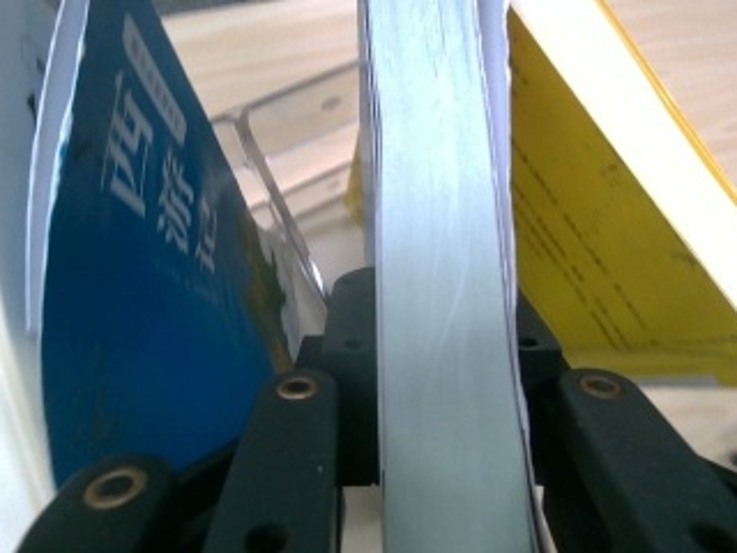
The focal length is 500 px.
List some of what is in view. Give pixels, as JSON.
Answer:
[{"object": "yellow book", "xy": [620, 231]}, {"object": "blue book", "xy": [162, 300]}]

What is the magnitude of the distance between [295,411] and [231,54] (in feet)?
1.090

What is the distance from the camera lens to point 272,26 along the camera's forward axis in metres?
0.348

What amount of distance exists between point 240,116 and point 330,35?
0.087 m

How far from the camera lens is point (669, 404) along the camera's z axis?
0.329 meters

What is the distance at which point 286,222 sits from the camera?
0.326 m

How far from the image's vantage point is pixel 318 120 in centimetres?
33.9

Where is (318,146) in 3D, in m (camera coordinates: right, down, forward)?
(-0.033, -0.087, 0.336)

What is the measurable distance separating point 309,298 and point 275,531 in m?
0.270

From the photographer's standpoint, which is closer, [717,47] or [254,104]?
[254,104]

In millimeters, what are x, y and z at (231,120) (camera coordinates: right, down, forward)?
(-91, -104, 333)

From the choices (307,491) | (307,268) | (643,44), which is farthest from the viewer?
(643,44)

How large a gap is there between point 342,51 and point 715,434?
1.194 feet

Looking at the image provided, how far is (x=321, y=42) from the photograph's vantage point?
0.349 metres

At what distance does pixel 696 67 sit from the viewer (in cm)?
37.5

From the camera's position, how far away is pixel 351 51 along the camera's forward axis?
351 mm

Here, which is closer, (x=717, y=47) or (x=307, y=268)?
(x=307, y=268)

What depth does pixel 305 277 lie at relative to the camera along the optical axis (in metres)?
0.321
